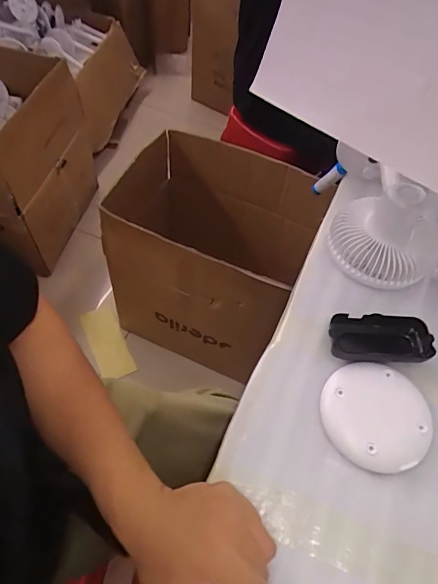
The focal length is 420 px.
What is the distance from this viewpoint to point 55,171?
1399 millimetres

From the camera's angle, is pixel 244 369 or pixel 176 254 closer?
pixel 176 254

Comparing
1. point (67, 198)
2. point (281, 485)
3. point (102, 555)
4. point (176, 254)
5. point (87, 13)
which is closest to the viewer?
point (281, 485)

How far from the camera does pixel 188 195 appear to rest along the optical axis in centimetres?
129.0

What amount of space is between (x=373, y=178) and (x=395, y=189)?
183 millimetres

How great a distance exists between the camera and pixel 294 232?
1202mm

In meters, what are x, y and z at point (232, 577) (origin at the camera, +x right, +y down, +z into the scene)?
(0.010, 0.206, 0.306)

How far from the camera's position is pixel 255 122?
122.4cm

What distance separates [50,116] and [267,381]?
1.24 metres

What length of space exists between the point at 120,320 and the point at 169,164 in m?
0.51

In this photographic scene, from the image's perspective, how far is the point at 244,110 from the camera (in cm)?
124.3

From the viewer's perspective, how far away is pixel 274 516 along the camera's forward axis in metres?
0.38

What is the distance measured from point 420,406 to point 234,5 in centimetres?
191.6

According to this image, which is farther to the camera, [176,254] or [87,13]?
[87,13]

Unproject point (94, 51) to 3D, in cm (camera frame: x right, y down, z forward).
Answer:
(-59.3, -114.6, 202.1)

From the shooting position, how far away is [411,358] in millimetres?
458

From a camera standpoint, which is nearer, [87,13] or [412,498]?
[412,498]

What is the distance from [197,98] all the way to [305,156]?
1429 mm

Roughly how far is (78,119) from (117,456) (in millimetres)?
1320

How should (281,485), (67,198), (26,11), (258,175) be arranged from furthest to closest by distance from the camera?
(26,11)
(67,198)
(258,175)
(281,485)

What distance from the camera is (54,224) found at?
1484 mm

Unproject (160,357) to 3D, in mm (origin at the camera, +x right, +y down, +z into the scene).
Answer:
(-185, 207, 1350)

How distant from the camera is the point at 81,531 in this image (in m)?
0.53
